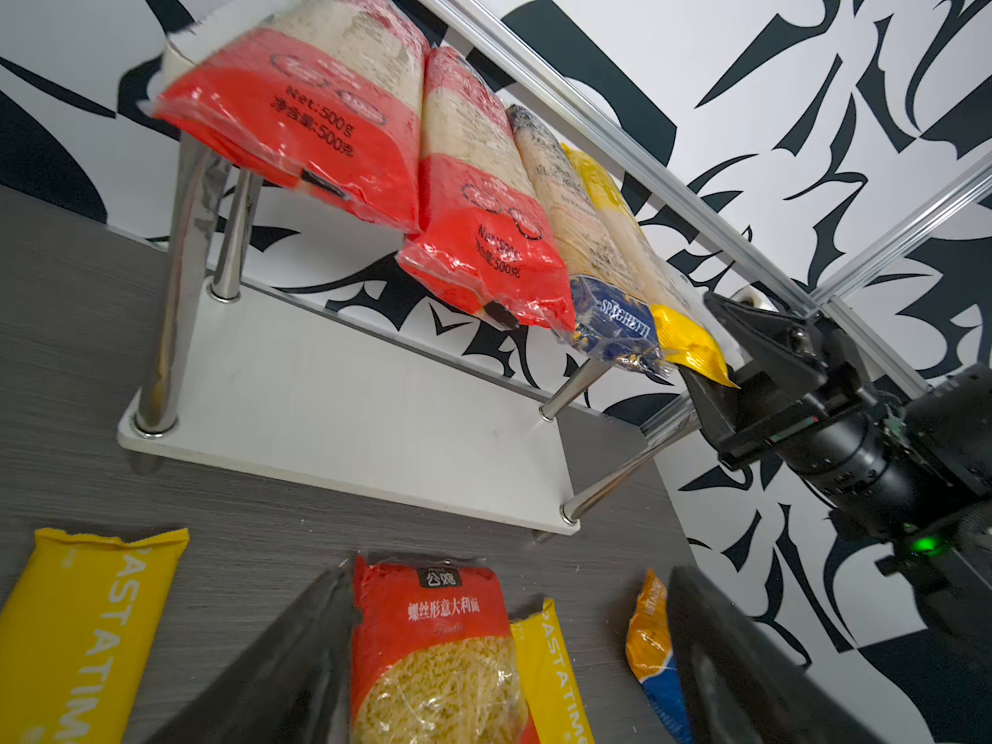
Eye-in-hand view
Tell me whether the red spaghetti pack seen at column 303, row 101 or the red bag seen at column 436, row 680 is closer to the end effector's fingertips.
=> The red spaghetti pack is the nearer one.
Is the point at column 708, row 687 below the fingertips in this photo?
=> Yes.
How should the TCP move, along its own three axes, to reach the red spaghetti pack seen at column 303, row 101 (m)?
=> Using the gripper's own axes, the move from the fingertips to the red spaghetti pack seen at column 303, row 101 is 0.073 m to the left, 0.098 m up and 0.112 m forward.
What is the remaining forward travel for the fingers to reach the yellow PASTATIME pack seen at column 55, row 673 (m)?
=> About 0.085 m, forward only.
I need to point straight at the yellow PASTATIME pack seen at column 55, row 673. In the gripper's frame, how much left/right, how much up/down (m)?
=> Move 0.277 m to the left and 0.191 m down.
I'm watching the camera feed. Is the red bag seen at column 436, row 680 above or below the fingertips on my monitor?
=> The red bag seen at column 436, row 680 appears below the fingertips in the picture.
